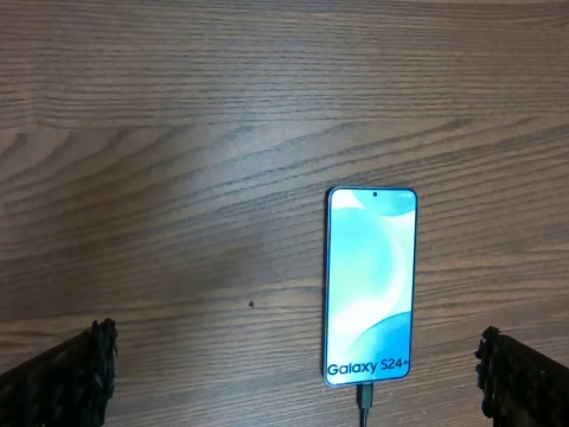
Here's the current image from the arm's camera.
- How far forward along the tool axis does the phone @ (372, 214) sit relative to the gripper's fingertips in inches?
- 7.9 in
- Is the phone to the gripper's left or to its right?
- Right
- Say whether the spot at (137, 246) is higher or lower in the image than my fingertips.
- Higher
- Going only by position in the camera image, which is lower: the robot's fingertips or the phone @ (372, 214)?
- The robot's fingertips
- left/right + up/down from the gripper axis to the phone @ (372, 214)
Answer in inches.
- Right: 2.2 in / down: 2.4 in
